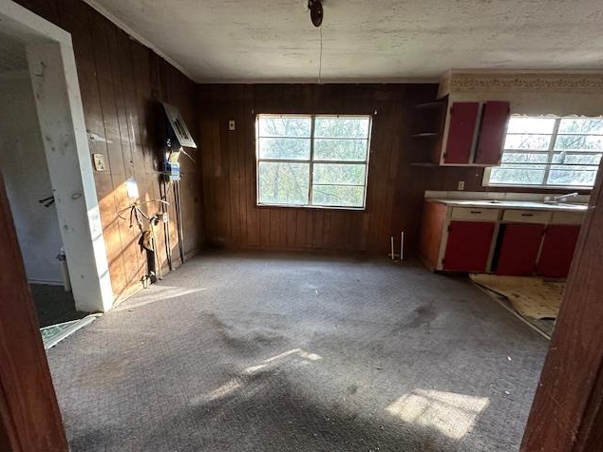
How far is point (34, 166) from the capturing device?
2.49 m

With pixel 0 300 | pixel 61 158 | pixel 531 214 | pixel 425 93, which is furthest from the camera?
pixel 425 93

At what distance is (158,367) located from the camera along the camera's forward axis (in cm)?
168

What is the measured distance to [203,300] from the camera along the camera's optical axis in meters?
2.51

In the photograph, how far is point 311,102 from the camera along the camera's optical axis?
361 cm

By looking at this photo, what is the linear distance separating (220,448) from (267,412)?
27cm

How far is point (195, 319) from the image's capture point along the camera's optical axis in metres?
2.20

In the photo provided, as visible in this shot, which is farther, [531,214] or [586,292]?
[531,214]

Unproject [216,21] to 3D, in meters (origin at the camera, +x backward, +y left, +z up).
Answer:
(-2.13, 0.69, 1.67)

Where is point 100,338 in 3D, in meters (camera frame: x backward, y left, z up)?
(-1.92, 1.49, -0.83)

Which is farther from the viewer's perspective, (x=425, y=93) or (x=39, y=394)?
(x=425, y=93)

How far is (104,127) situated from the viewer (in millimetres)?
2150

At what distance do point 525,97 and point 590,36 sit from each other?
3.11 ft

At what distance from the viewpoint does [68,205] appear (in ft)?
6.50

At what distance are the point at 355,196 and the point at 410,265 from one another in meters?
1.24

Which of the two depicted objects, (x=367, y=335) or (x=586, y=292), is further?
(x=367, y=335)

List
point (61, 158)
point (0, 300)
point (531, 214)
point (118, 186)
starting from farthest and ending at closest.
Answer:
1. point (531, 214)
2. point (118, 186)
3. point (61, 158)
4. point (0, 300)

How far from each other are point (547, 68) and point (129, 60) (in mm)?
4429

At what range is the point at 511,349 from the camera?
192cm

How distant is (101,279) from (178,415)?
141cm

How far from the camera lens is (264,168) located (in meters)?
3.88

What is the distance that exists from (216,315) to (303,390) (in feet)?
3.49

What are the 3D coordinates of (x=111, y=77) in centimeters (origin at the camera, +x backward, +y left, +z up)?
(-221, 160, 126)
